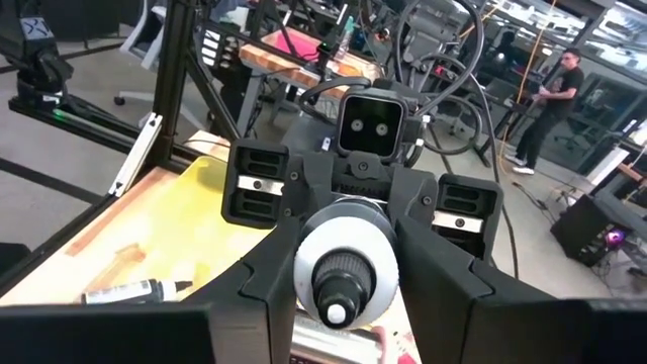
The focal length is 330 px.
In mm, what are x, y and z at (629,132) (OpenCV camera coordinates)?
(3553, -542, 3770)

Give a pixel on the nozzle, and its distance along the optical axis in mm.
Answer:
[342, 288], 71 mm

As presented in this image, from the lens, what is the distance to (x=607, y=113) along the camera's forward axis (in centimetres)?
414.5

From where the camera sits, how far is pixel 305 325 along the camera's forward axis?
0.179 meters

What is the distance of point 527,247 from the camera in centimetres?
289.9

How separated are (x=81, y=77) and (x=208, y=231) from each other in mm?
2594

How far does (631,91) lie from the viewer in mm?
3975

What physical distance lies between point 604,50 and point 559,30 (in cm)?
58.7

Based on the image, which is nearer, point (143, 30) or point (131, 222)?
point (131, 222)

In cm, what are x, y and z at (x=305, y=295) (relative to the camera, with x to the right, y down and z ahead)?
(-0.4, 2.9, 8.3)

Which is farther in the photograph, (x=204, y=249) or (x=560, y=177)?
(x=560, y=177)

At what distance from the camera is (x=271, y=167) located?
0.241 metres

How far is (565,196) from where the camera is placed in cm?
401.7

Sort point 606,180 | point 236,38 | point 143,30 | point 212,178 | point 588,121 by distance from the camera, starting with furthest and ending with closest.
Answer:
1. point 588,121
2. point 606,180
3. point 143,30
4. point 236,38
5. point 212,178

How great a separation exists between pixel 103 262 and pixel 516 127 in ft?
16.553

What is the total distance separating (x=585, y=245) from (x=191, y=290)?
142.04 inches

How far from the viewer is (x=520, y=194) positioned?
3933mm

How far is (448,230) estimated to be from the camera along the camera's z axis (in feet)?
0.746
